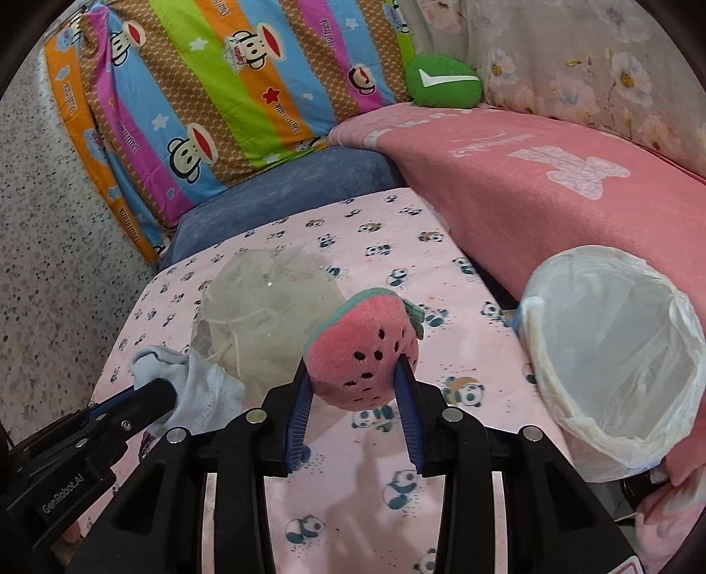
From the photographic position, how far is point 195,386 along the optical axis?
0.124 metres

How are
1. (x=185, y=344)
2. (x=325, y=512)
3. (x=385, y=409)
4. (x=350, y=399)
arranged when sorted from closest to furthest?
(x=350, y=399)
(x=325, y=512)
(x=385, y=409)
(x=185, y=344)

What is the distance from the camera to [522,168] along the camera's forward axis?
37.1cm

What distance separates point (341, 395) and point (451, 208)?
56.6 centimetres

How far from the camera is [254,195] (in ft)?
2.541

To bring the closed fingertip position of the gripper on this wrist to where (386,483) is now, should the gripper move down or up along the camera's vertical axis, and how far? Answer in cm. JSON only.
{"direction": "down", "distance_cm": 10.0}

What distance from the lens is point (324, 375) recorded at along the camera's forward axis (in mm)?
106

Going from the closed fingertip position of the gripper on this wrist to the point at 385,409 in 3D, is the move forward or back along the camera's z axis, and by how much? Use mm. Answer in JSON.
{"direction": "forward", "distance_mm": 82}

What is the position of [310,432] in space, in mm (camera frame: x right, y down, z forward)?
(-38, 115, 211)

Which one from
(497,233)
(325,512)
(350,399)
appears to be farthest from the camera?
(497,233)

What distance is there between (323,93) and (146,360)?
111.1cm

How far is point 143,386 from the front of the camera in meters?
0.105

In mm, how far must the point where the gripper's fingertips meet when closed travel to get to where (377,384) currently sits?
17

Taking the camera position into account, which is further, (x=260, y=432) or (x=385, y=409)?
(x=385, y=409)

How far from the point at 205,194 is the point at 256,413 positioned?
1056 mm

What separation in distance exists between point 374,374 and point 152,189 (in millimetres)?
1059

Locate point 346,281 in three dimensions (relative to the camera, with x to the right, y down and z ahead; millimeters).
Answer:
(-11, -19, 339)

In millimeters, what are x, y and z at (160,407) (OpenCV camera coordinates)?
(-100, 57, 106)

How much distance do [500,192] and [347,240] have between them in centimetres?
28.5

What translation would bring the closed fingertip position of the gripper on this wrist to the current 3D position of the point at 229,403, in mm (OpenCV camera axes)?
(-71, 23, 4)

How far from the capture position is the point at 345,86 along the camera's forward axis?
2.851 feet

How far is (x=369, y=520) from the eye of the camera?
14.7 cm

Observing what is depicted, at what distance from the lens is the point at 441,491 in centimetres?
15.0

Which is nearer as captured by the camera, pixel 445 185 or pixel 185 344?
pixel 185 344

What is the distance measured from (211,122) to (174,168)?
21.1 cm

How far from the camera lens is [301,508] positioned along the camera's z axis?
0.531 ft
